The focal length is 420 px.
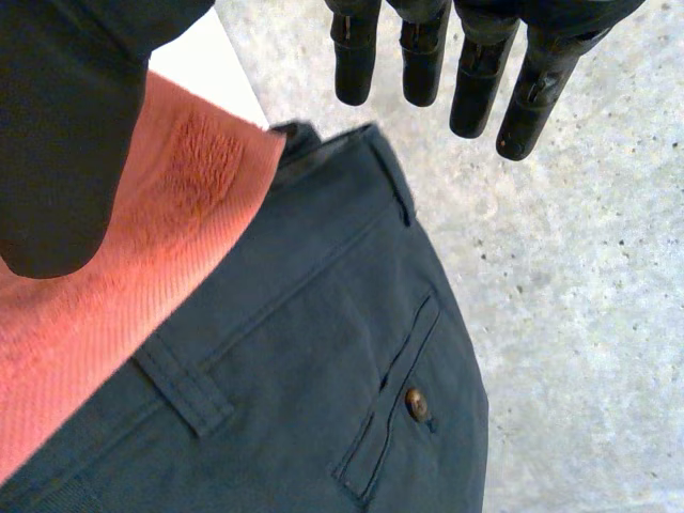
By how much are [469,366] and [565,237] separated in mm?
404

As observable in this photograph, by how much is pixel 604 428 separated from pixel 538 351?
188mm

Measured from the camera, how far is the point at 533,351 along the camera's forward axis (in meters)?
0.649

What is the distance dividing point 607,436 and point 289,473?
74.9 cm

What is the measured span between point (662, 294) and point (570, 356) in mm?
152

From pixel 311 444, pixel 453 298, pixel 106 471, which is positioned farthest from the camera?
pixel 453 298

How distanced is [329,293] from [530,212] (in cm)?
47.3

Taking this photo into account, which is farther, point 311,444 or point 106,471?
point 311,444

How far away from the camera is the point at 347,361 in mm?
180

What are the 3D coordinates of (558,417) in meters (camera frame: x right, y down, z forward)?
(0.363, 0.271, 0.689)

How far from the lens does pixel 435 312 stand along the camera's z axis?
24.1cm

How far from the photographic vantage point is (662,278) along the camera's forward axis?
575 millimetres

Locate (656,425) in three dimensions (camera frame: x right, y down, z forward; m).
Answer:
(0.508, 0.276, 0.665)

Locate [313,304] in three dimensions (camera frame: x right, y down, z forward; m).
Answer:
(-0.010, 0.021, 0.177)

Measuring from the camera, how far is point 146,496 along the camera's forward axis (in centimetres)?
11.5

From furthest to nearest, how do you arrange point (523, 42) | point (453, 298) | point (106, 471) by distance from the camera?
point (523, 42)
point (453, 298)
point (106, 471)

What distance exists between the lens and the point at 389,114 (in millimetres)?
550

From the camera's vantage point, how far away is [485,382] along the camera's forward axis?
0.684 meters

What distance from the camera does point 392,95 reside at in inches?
21.29

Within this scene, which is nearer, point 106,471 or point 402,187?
point 106,471

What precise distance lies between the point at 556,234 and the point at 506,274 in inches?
3.39

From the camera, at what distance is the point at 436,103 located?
1.756ft

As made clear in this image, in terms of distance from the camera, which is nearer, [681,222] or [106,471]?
[106,471]
